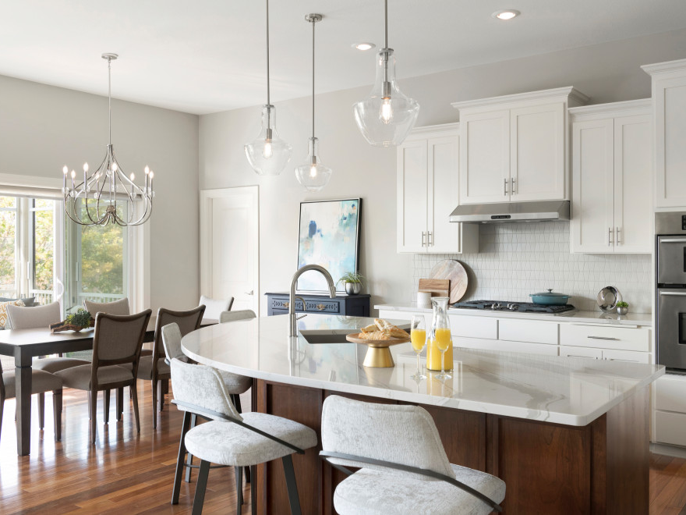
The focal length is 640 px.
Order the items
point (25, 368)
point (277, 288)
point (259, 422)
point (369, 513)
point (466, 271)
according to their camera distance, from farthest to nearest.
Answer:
point (277, 288) → point (466, 271) → point (25, 368) → point (259, 422) → point (369, 513)

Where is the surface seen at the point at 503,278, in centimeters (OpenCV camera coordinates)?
(133, 17, 532)

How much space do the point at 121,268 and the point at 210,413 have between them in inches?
190

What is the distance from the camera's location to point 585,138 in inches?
182

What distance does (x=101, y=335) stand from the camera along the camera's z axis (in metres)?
4.32

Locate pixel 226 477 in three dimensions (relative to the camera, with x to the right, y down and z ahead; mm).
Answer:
(-675, 1276, 3697)

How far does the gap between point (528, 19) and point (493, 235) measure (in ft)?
5.79

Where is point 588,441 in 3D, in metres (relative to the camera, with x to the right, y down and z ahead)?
(0.78, 0.59, 2.05)

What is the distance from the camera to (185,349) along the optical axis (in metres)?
2.88

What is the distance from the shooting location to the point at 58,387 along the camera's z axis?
14.3 feet

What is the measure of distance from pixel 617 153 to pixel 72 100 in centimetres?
483

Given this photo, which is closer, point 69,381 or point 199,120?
point 69,381

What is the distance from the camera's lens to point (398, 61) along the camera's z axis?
525cm

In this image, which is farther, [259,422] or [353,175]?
[353,175]

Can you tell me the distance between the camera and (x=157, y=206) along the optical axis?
22.8 ft

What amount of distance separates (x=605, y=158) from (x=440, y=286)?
1699 millimetres

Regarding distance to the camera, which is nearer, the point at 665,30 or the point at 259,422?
the point at 259,422

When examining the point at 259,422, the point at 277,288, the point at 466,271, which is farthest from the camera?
the point at 277,288

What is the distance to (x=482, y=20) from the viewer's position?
4.32 m

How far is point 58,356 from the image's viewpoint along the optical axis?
603 cm

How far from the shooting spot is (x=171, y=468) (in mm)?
3855

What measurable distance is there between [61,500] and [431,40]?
384 cm

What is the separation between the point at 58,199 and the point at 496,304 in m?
4.23
